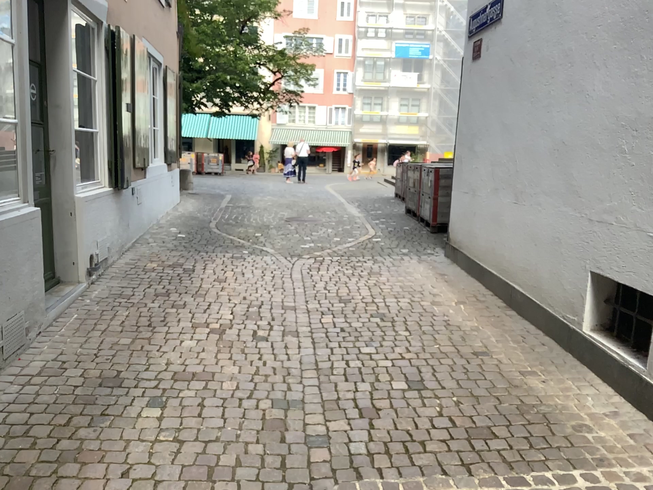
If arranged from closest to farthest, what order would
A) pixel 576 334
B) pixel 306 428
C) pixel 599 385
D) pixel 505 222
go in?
pixel 306 428, pixel 599 385, pixel 576 334, pixel 505 222

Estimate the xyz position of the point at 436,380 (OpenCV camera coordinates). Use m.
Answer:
(0.66, 0.77, 3.12)

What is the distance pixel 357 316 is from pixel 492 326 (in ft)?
3.29

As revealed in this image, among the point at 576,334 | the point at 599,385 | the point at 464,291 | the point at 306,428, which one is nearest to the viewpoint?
the point at 306,428

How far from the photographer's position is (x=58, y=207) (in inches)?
167

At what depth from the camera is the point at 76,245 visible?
14.6 feet

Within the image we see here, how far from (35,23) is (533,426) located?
13.5 ft

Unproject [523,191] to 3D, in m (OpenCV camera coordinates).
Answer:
(1.58, -0.42, 4.27)

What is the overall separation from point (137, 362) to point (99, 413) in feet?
1.97

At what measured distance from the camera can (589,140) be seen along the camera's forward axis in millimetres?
3375

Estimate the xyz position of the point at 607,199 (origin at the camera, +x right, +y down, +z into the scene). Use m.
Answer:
(1.67, -0.27, 3.18)

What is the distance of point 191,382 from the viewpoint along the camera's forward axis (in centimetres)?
299

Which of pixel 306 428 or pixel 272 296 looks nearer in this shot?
pixel 306 428

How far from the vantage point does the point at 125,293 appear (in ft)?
14.8

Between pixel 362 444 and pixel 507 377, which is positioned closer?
pixel 362 444

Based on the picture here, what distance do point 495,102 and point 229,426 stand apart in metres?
3.77

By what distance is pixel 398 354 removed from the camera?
3480 mm

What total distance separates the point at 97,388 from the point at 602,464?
2.45 metres

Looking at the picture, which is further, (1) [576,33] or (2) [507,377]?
(1) [576,33]

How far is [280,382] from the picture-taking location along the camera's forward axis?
3.06m

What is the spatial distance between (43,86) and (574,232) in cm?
388

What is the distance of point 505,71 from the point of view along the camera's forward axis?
4715 mm

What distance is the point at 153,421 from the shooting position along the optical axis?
258 cm
